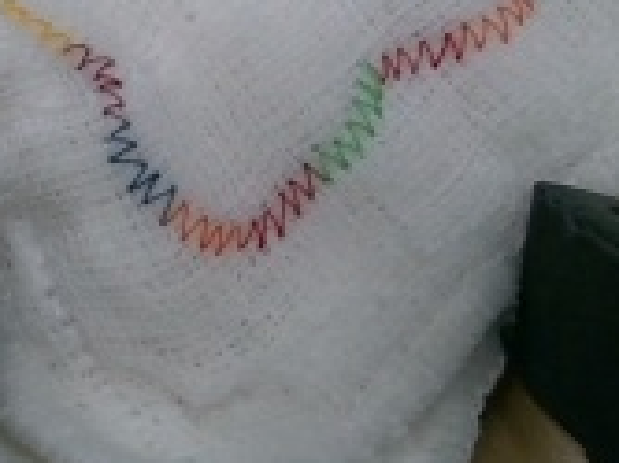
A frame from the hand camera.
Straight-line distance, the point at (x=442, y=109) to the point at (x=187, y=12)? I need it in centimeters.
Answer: 3.1
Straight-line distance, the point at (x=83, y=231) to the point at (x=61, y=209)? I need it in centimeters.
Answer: 0.3
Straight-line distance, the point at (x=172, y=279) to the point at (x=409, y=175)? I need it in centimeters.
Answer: 2.9
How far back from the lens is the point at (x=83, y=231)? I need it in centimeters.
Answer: 8.4
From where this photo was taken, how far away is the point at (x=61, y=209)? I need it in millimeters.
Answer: 84
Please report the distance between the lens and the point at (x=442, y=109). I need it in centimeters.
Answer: 9.4
